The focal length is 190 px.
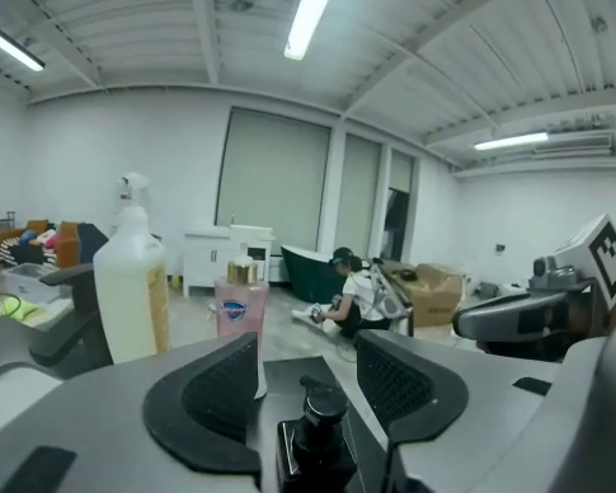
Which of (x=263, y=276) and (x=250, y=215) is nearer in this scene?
(x=263, y=276)

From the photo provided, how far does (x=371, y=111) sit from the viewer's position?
2.65 m

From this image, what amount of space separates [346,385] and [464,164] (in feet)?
15.99

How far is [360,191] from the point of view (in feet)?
10.48

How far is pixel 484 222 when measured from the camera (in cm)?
316.2

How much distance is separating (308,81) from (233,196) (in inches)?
76.26

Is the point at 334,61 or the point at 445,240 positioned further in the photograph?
the point at 445,240

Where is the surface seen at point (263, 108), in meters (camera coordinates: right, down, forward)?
(-0.661, -2.044, 2.441)

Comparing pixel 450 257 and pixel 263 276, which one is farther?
pixel 450 257

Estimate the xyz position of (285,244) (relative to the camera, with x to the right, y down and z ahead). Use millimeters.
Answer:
(-348, -28, 2922)

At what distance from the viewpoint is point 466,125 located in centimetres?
219.4

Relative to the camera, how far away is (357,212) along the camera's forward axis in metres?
3.23

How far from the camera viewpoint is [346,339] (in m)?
1.69

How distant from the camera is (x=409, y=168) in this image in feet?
11.31

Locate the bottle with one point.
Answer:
(313, 454)

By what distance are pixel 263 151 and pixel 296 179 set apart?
650 mm

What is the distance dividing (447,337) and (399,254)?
7.167 feet

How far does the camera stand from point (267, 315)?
77.17 inches
